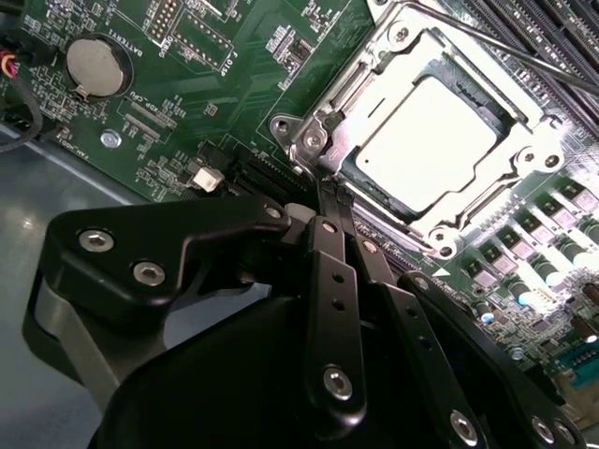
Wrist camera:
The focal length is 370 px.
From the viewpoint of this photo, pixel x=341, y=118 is 138 mm away.
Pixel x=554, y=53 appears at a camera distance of 128 mm.
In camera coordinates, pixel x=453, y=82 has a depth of 133 mm.
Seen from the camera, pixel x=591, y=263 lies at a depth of 173 mm.
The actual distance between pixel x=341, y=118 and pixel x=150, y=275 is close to 94 mm.
